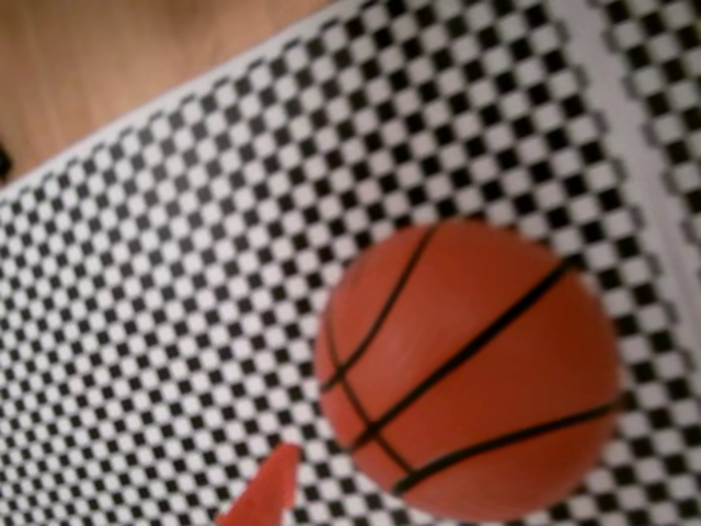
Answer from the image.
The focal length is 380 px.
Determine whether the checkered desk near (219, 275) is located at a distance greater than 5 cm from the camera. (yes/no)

Yes

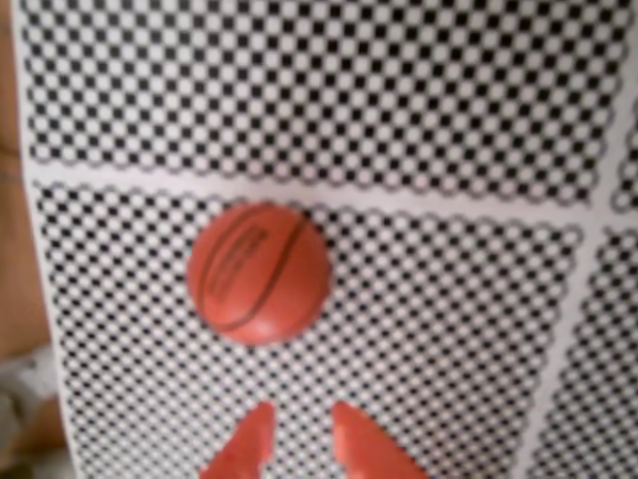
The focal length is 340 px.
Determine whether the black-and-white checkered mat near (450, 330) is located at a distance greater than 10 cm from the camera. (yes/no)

Yes

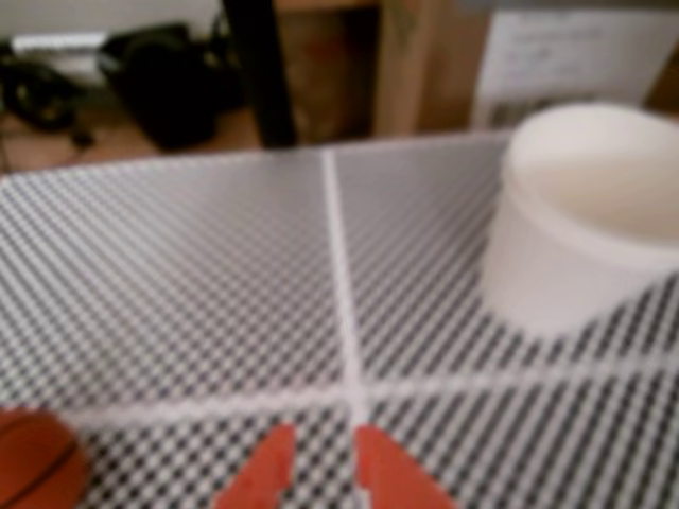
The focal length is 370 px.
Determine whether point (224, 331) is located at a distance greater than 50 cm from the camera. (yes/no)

No

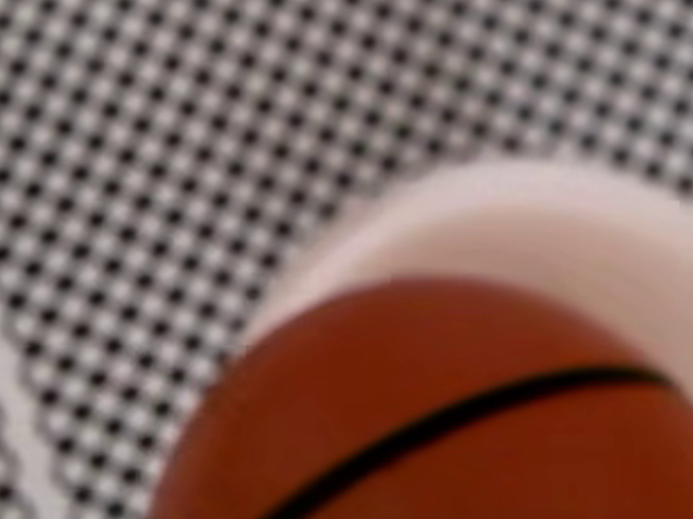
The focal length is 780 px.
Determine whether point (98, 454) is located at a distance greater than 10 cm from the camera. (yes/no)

Yes

